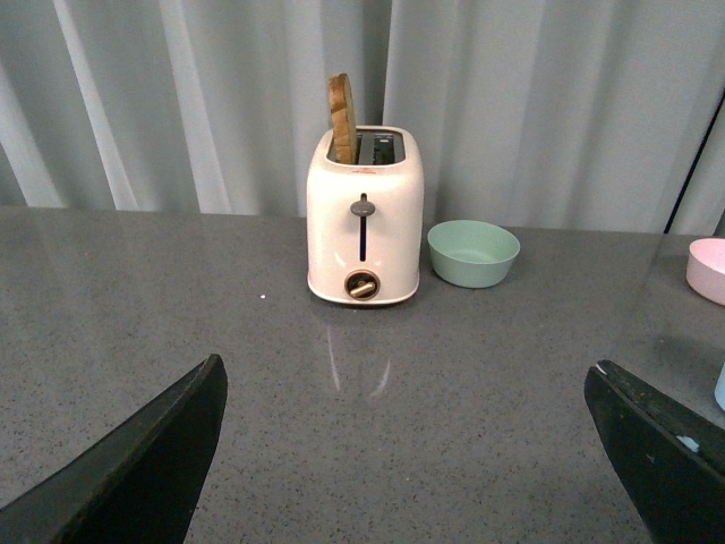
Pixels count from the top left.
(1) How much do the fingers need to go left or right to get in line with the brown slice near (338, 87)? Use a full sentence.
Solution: The left/right gap between the gripper fingers and the brown slice near (338, 87) measures 3 centimetres left.
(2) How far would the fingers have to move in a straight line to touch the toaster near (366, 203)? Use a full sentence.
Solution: The toaster near (366, 203) is located 35 centimetres from the end effector's fingertips.
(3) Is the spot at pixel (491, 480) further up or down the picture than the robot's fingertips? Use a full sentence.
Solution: In the picture, the spot at pixel (491, 480) appears further down.
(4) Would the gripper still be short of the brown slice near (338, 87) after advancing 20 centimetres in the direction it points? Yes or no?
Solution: Yes.
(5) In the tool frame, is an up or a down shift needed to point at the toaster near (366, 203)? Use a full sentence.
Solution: In gripper coordinates, pointing straight at the toaster near (366, 203) requires the gripper to move down.
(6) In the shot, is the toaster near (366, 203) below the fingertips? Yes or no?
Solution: No.
